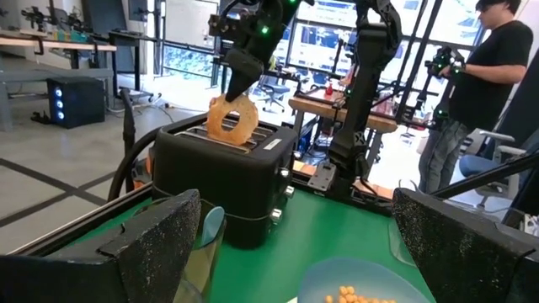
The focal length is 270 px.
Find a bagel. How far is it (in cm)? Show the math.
Pixel: (237, 135)
Edge pixels: (207, 119), (258, 119)
Apparent size = 258 − 207 = 51 px
True size ≈ 9.4 cm
Distance from the camera = focal length × true size / apparent size = 270 × 9.4 / 51 = 49.8 cm
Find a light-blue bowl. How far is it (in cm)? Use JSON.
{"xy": [375, 282], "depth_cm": 38.7}
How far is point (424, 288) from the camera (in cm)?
46.2
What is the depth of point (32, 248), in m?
0.370
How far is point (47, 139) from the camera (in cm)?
261.3
